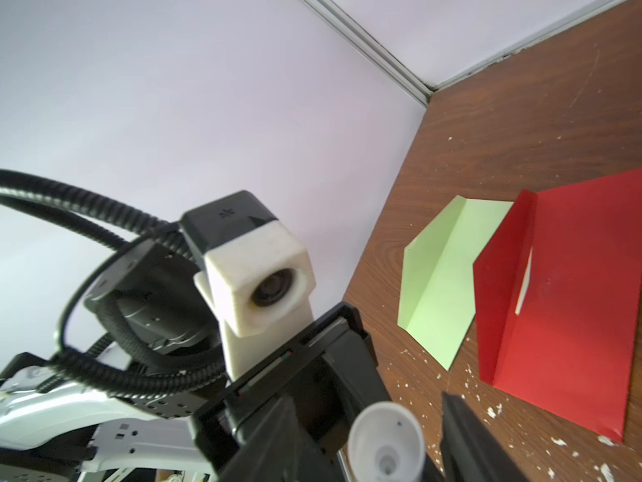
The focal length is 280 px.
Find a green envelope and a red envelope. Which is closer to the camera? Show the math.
Green envelope: at (436, 292), depth ≈ 46.5 cm
Red envelope: at (557, 352), depth ≈ 28.2 cm
Comparison: 28.2 < 46.5
Closer: red envelope
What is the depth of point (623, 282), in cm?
25.6
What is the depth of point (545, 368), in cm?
28.3
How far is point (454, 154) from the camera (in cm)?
56.6
